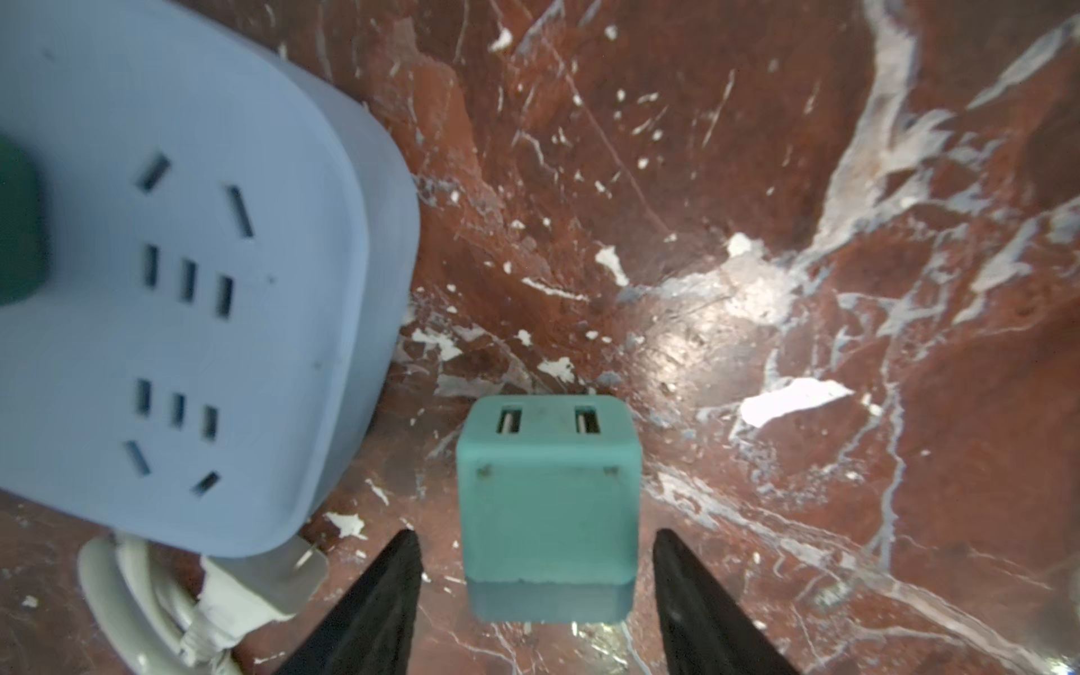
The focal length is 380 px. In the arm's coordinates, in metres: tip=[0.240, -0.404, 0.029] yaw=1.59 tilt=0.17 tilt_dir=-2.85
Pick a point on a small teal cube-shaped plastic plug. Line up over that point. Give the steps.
Small teal cube-shaped plastic plug: pixel (546, 496)
Going straight down, the gripper lands at: (535, 555)
Gap right in the image ≈ 0.002 m
Gap up in the image ≈ 0.022 m
Image right, in the arm's axes = (cos(yaw), sin(yaw)) = (cos(1.59), sin(1.59)) = (-0.019, 1.000)
Image up, in the arm's axes = (-sin(yaw), cos(yaw)) = (-1.000, -0.019)
Move = gap right × image right + gap up × image up = 0.002 × (-0.019, 1.000) + 0.022 × (-1.000, -0.019) = (-0.022, 0.002) m
Target = tip + move = (0.240, -0.404) + (-0.022, 0.002) = (0.218, -0.402) m
Length of the move = √((-0.022)² + 0.002²) = 0.022 m
Lined up already (within 0.02 m)? 0.022 ≥ 0.02, so no
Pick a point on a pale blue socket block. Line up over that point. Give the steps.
Pale blue socket block: pixel (175, 292)
Going straight down, the gripper lands at: (535, 555)
Gap right in the image ≈ -0.062 m
Gap up in the image ≈ 0.064 m
Image right, in the arm's axes = (cos(yaw), sin(yaw)) = (cos(1.59), sin(1.59)) = (-0.019, 1.000)
Image up, in the arm's axes = (-sin(yaw), cos(yaw)) = (-1.000, -0.019)
Move = gap right × image right + gap up × image up = -0.062 × (-0.019, 1.000) + 0.064 × (-1.000, -0.019) = (-0.063, -0.063) m
Target = tip + move = (0.240, -0.404) + (-0.063, -0.063) = (0.177, -0.467) m
Length of the move = √((-0.063)² + (-0.063)²) = 0.089 m
Lined up already (within 0.02 m)? 0.089 ≥ 0.02, so no
